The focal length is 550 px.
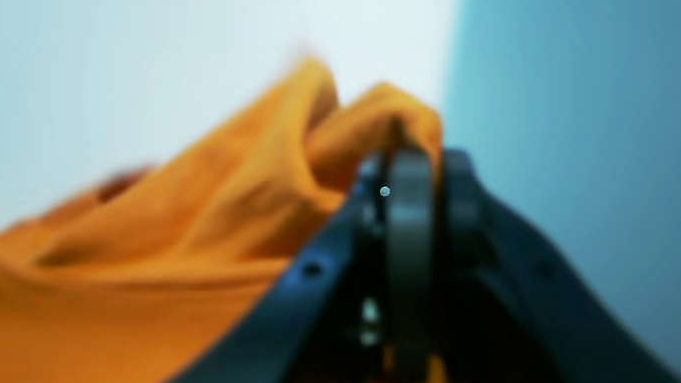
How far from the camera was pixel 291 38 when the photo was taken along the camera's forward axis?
0.819ft

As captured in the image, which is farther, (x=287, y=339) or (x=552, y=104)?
(x=552, y=104)

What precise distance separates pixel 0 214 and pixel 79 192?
0.036 meters

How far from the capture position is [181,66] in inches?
10.21

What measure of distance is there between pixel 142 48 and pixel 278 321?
0.224 meters

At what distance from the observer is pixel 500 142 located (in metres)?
0.205

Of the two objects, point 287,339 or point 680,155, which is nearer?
point 287,339

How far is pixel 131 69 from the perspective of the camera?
0.266 m

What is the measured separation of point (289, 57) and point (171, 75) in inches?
2.12

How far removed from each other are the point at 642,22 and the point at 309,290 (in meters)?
0.196

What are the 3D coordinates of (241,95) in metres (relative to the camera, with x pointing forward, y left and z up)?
(0.245, 0.040, 0.040)

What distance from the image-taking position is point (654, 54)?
0.659 feet

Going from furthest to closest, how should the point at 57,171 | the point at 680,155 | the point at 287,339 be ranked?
the point at 57,171 → the point at 680,155 → the point at 287,339

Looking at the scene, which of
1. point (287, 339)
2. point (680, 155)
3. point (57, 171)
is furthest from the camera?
point (57, 171)

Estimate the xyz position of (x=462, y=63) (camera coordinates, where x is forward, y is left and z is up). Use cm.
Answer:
(22.2, -5.1, 5.3)

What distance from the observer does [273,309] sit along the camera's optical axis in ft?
0.260

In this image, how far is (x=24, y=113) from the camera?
27.2cm

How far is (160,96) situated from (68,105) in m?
0.044

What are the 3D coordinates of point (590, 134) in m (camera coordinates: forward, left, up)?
(0.196, -0.095, 0.022)

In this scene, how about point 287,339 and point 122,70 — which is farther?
point 122,70

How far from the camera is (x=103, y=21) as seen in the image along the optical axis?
0.923 ft

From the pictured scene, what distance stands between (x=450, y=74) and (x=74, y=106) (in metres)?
0.168

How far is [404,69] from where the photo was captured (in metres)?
0.228
